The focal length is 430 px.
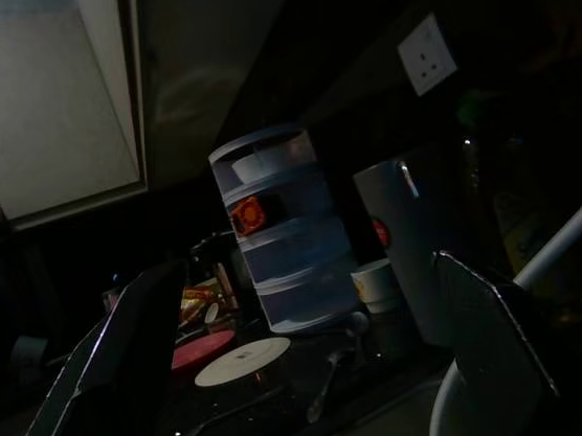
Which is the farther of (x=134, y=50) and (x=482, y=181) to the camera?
(x=134, y=50)

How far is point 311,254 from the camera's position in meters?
0.770

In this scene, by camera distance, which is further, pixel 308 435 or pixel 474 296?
pixel 308 435

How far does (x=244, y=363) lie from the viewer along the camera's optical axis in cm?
68.0

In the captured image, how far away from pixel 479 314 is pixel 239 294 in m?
1.038

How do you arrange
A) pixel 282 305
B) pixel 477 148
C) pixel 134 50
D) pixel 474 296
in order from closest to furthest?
pixel 474 296 → pixel 477 148 → pixel 134 50 → pixel 282 305

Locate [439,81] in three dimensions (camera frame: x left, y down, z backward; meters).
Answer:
(-0.179, -0.166, -0.512)

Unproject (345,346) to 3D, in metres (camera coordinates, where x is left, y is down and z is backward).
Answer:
(-0.077, 0.181, -0.607)

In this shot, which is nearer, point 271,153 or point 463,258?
point 463,258

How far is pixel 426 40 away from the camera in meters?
0.521

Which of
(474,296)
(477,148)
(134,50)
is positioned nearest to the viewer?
(474,296)

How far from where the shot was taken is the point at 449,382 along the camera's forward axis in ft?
0.823

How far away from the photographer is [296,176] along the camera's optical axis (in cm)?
77.7

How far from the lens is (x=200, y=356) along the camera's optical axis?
0.781 metres

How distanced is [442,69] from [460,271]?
47.6 cm

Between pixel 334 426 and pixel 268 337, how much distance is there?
1.250 ft

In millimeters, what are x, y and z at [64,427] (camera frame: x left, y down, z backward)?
(33, 30, -61)

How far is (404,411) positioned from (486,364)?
0.382 metres

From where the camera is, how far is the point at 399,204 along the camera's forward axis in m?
0.446

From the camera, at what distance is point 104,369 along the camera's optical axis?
0.066 metres

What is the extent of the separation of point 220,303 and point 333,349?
50.1cm

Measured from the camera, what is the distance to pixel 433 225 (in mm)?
429

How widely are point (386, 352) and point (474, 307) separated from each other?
18.86 inches
